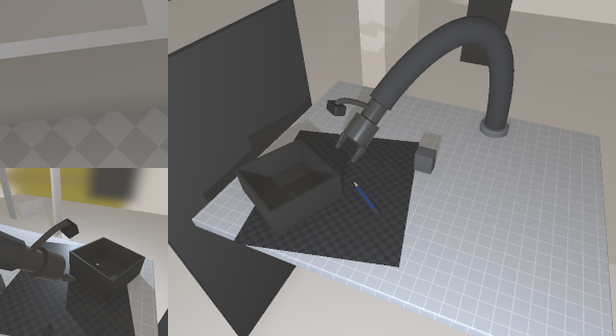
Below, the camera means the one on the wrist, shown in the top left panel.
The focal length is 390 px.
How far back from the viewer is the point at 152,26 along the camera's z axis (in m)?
0.13

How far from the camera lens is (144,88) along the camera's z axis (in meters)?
0.17

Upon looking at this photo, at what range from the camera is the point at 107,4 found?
219 mm

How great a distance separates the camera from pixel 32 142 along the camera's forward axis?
0.633 ft

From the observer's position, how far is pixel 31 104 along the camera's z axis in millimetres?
171
